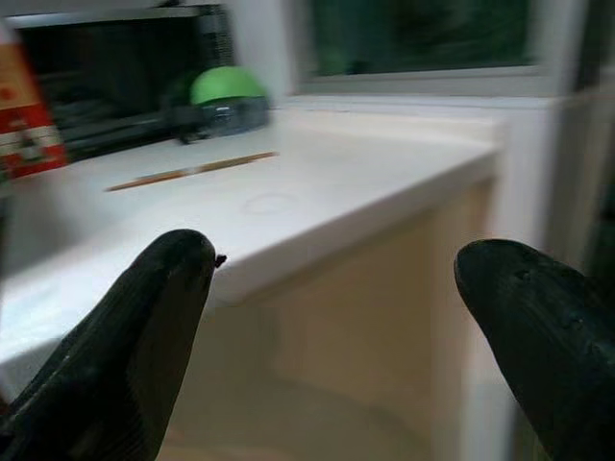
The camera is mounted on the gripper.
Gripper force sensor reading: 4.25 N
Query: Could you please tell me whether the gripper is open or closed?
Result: The gripper is open, with a wide gap between its two fingers.
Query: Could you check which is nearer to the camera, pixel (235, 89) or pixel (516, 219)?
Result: Pixel (516, 219).
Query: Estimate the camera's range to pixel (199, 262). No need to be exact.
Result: 0.09 m.
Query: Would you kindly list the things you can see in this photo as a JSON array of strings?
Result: ["two black gripper fingers", "white countertop", "thin brown stick-like object", "object with a green domed top", "dark boxy appliance", "red and orange package", "window with a pale frame"]
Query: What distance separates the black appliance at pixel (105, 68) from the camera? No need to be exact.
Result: 0.83 m.
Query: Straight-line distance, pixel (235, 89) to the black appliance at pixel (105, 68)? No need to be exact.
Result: 0.28 m.
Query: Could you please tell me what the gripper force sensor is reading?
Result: The gripper force sensor is reading 4.25 N.
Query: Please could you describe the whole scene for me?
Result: The photo looks across a white countertop with a thin brown stick-like object lying on it. Towards the back there is an object with a bright green domed top, beside a dark boxy appliance and a red and orange package at the left. Two black fingers frame the view in the foreground, and a window with a pale frame is at the upper right.
